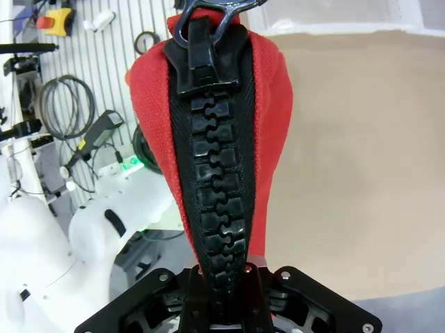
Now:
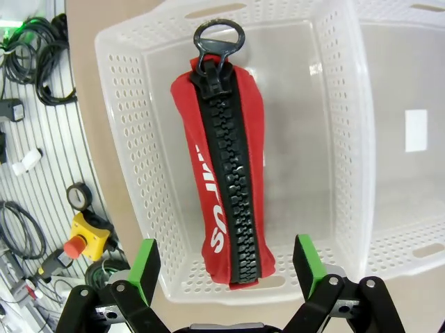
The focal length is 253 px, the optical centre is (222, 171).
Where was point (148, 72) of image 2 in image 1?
out of view
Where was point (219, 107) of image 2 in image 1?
moved
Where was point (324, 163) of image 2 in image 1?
out of view
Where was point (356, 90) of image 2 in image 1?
out of view
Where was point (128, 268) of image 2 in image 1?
hidden
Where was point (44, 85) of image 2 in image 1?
out of view
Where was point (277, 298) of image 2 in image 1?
[357, 27]
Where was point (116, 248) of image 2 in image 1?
hidden
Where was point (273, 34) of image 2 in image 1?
out of view
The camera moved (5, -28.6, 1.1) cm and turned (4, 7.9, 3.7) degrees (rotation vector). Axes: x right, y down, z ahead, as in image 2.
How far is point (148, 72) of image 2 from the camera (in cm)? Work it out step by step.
Same point in image 1: out of view, so can't triangulate
Depth by eye ≈ 25.5 cm
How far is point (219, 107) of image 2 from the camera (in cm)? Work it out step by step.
Same point in image 1: it moved, so can't triangulate
Depth by eye ≈ 17.2 cm
